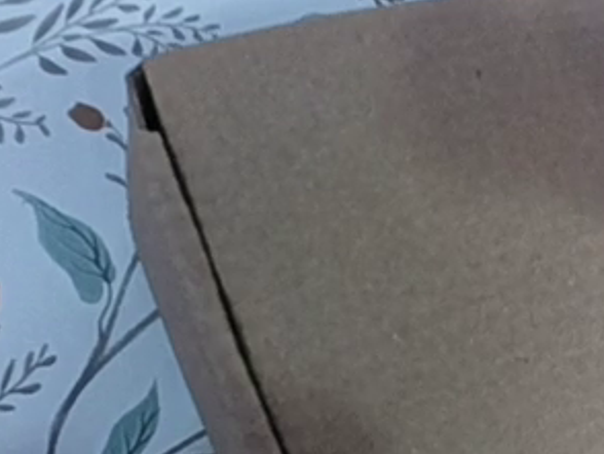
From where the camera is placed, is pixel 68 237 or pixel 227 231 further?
pixel 68 237

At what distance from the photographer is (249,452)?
0.299 ft

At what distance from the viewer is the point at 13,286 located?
15.0 centimetres

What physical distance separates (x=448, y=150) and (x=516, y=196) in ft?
0.044

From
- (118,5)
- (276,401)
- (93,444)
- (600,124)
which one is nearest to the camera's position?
(276,401)

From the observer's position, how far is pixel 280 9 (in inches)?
7.29

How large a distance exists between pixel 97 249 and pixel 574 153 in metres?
0.104

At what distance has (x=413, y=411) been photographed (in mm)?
96

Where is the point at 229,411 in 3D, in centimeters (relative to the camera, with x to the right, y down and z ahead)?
(-1.0, 2.5, 9.3)

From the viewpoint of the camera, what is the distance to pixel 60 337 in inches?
5.86

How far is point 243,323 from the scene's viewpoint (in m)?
0.096

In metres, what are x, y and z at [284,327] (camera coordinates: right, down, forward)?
(-0.002, 0.014, 0.096)

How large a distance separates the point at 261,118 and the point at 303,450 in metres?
0.049

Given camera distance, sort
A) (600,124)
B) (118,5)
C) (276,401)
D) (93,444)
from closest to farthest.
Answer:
(276,401)
(600,124)
(93,444)
(118,5)

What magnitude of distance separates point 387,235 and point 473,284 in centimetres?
1.5

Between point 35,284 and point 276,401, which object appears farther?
point 35,284

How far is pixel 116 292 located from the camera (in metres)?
0.155

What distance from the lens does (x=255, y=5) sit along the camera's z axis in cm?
18.4

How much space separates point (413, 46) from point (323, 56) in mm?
16

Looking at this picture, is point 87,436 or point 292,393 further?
point 87,436

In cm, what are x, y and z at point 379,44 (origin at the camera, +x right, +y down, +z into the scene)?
(1.2, -3.1, 11.5)

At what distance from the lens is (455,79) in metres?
0.116

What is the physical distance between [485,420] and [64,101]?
4.87 inches
